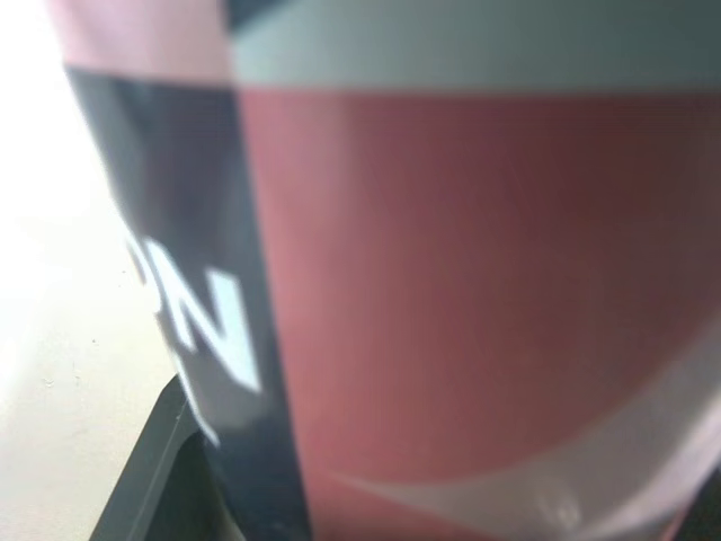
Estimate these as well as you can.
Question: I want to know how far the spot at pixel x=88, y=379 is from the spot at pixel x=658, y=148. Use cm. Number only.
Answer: 14.4

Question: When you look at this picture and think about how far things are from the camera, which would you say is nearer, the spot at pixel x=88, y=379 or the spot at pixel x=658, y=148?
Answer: spot at pixel x=658, y=148

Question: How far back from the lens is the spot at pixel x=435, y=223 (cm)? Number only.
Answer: 4.5

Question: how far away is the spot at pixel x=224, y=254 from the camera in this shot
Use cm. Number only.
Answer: 5.2

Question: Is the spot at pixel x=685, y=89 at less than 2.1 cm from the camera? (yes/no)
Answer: No.

